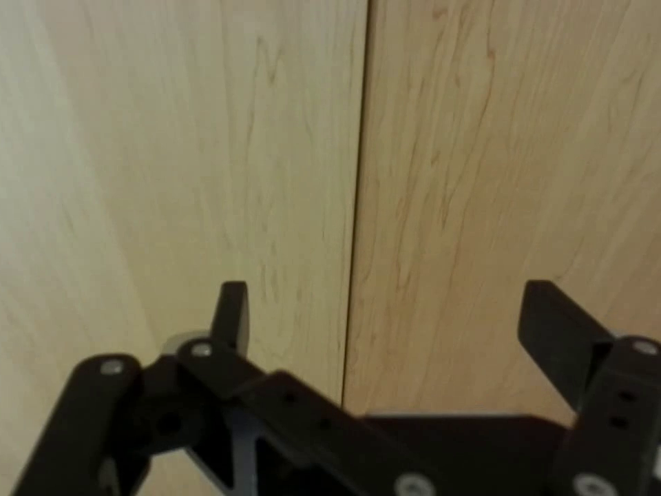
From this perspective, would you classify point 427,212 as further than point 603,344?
Yes

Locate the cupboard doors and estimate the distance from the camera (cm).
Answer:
[467, 158], 33.3 cm

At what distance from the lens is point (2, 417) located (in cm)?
33.6

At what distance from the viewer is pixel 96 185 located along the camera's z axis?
24.0 centimetres

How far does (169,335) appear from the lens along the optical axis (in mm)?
323

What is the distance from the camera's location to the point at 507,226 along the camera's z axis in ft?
1.265

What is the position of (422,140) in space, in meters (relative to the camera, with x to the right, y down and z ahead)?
(0.055, -0.065, 0.313)

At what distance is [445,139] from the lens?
0.317 metres

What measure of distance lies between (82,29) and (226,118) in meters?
0.070

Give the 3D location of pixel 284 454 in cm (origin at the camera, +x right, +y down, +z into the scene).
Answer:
(-0.8, 3.4, 8.4)

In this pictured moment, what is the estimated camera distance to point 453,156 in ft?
1.078

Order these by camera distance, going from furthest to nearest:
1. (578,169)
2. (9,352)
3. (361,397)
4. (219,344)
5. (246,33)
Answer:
1. (361,397)
2. (578,169)
3. (9,352)
4. (246,33)
5. (219,344)

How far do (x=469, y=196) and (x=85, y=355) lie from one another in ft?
0.910

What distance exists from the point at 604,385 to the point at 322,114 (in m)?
0.183

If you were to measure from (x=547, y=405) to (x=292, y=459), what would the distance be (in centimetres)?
61.3

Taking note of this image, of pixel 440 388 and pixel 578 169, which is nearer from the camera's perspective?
pixel 578 169

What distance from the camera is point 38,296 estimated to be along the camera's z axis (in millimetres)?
275

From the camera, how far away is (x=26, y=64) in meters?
0.197
